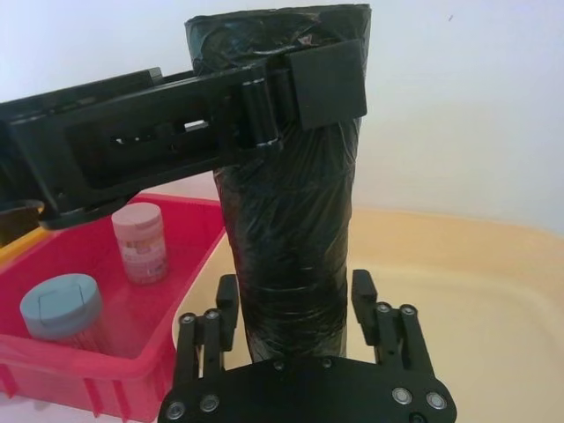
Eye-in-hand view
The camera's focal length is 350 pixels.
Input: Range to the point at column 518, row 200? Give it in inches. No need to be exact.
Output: 16 in
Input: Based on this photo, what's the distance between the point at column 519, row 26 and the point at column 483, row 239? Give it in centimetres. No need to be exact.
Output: 22 cm
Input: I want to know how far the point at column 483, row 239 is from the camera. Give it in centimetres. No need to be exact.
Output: 39 cm
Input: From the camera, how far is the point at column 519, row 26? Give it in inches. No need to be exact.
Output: 13 in
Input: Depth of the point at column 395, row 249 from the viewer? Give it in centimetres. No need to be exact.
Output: 42 cm
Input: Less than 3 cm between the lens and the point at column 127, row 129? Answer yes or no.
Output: no
